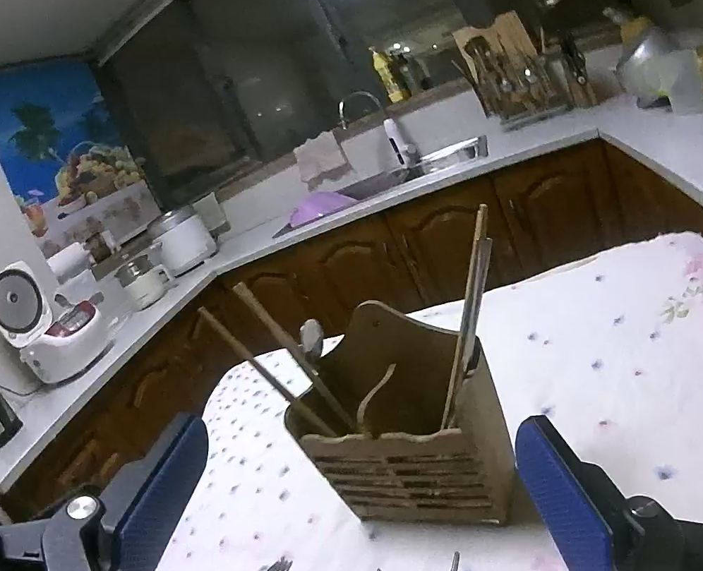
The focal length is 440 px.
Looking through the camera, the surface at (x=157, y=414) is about 122 centimetres away.
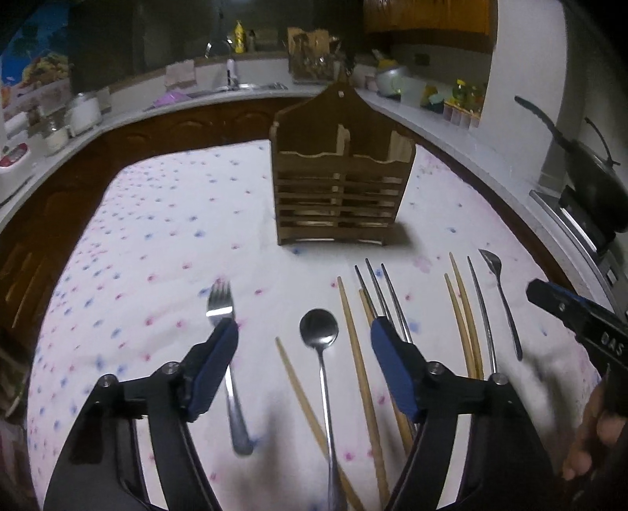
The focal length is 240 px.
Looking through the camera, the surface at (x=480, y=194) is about 43 centimetres away.
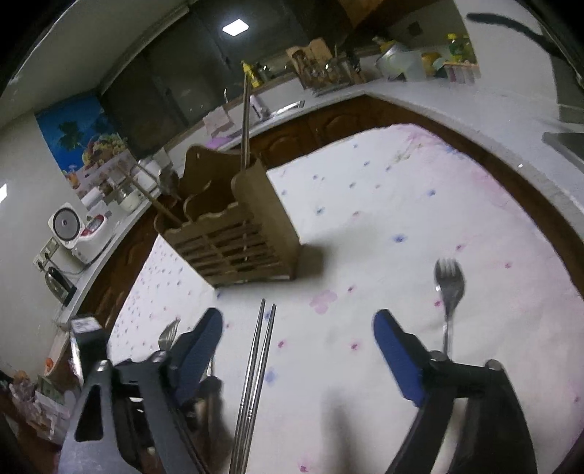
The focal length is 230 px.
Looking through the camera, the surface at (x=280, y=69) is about 134 centimetres away.
